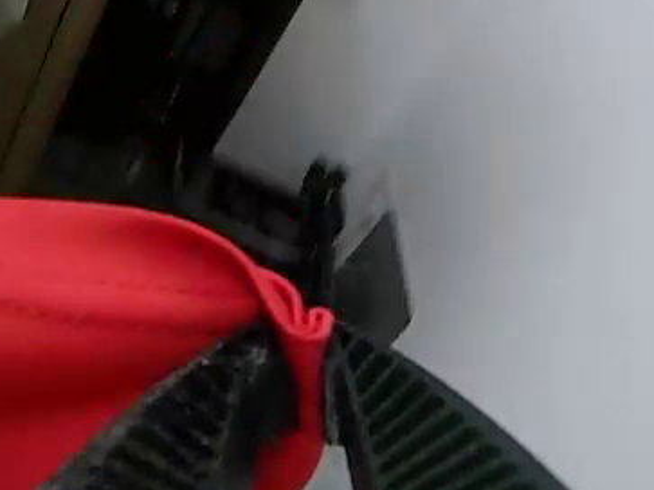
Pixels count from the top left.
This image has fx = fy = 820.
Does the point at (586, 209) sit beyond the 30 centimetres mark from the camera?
Yes.
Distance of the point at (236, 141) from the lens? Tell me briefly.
Around 144.3 centimetres.
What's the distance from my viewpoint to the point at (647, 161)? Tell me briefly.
Close to 69.8 centimetres.
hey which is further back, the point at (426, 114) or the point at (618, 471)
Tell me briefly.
The farther one is the point at (426, 114).
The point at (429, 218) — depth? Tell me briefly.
The point at (429, 218) sits about 100.7 centimetres away.
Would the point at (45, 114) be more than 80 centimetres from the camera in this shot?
Yes.
